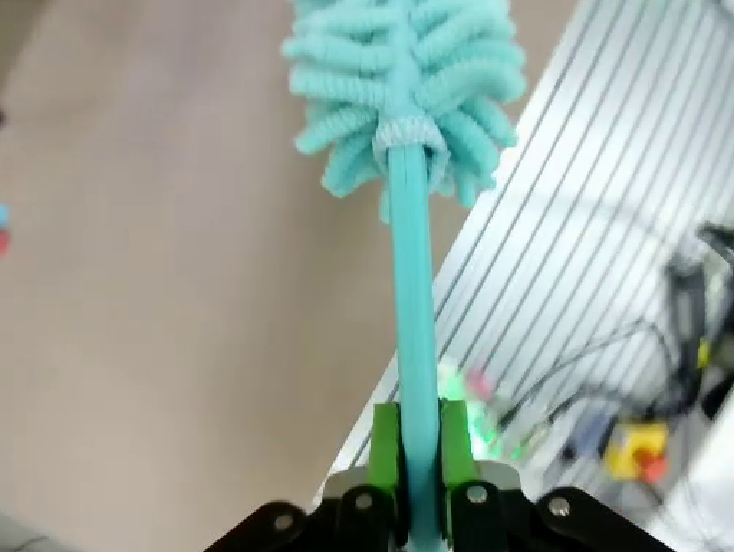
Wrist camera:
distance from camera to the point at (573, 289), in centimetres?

Roughly 62.1 centimetres from the viewpoint.

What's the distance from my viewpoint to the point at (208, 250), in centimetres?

40.4 centimetres, roughly.

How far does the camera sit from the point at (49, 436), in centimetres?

It's roughly 42.0 centimetres from the lens.

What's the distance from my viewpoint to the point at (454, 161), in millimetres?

Roughly 143 millimetres from the viewpoint.

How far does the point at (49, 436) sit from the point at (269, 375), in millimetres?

232 millimetres

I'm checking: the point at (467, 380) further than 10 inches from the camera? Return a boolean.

True

